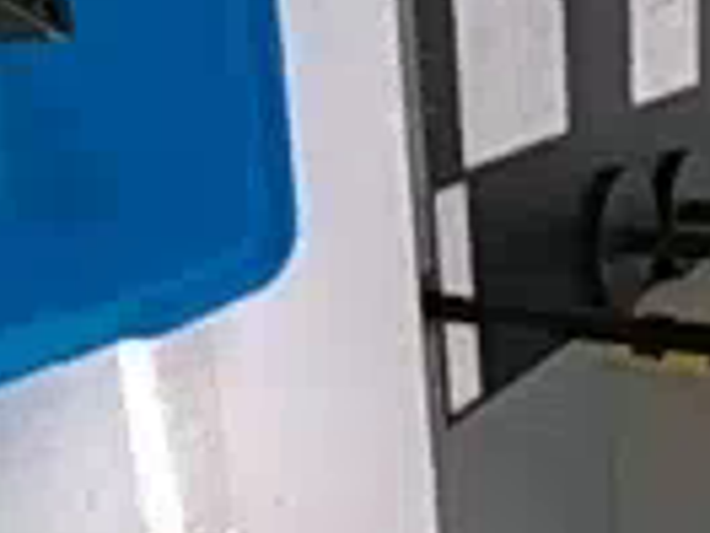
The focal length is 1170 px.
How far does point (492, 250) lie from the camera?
2.19 meters

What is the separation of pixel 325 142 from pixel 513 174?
1.71 metres

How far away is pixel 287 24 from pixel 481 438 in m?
1.76

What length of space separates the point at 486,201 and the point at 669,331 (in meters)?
0.55

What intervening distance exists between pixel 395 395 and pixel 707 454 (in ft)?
6.97

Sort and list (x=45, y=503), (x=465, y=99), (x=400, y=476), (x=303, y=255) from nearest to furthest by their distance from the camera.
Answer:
(x=45, y=503) → (x=303, y=255) → (x=400, y=476) → (x=465, y=99)

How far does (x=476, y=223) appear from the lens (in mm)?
2139

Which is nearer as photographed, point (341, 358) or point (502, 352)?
point (341, 358)

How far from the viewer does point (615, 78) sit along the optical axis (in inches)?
100.62

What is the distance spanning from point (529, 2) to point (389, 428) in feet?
5.69

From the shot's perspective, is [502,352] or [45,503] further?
[502,352]

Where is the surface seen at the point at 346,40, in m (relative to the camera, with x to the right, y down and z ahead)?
(-0.002, -0.106, 0.565)

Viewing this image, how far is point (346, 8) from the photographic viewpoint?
1.846 ft

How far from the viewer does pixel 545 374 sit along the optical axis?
239.9 cm

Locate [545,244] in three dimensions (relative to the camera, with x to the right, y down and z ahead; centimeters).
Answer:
(39.5, -4.2, 236.7)

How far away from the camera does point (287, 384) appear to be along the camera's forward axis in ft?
1.81

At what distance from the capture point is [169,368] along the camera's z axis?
0.49m

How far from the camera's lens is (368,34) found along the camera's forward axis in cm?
57.7

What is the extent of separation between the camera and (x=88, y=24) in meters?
0.43

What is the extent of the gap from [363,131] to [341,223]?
0.05 m

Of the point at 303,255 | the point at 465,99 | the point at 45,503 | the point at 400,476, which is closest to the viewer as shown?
the point at 45,503

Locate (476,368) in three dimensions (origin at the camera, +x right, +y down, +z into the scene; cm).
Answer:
(23.2, 19.4, 217.7)

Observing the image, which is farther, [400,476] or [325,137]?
[400,476]
